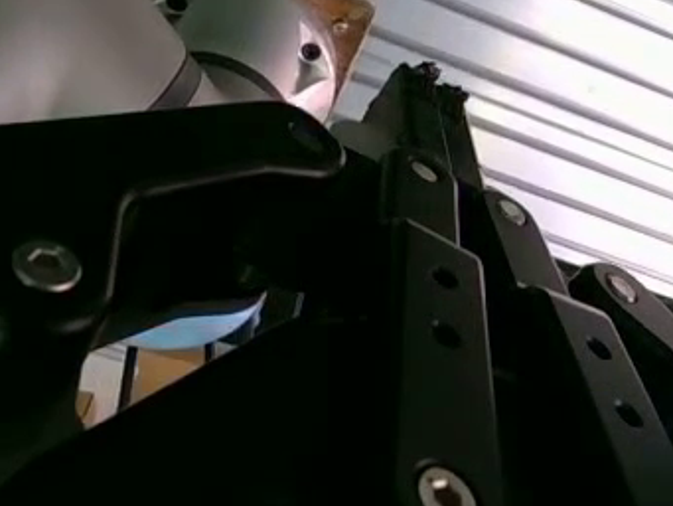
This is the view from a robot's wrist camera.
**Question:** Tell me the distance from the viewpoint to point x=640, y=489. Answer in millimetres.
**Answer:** about 75 mm

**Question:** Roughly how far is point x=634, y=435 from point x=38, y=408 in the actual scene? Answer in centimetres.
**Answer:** about 6.0 cm

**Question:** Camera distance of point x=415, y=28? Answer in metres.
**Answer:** about 0.537 m

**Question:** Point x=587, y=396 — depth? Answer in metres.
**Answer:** about 0.086 m

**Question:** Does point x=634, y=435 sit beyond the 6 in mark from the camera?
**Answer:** nope

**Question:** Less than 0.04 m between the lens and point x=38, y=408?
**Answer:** nope

